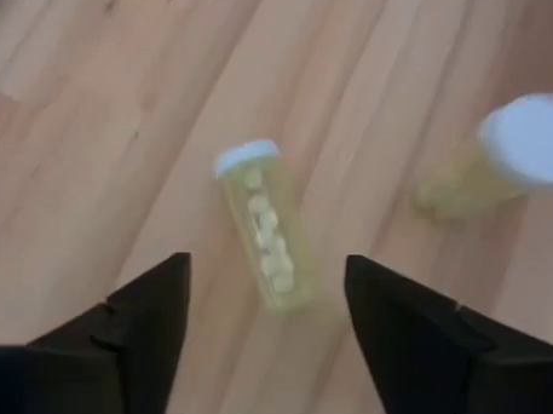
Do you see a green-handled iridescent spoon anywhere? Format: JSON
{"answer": false}
How much approach distance remains between the fingertips and the pale yellow medicine bottle at pixel (x=269, y=234)? Answer in inches. Format: JSON
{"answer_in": 1.9}
